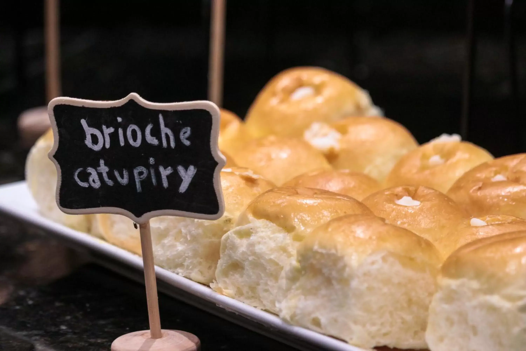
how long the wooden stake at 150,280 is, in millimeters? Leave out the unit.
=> 46
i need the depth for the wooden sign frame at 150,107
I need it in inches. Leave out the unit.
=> 15.0
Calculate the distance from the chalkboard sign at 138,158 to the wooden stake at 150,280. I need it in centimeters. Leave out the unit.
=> 5.1
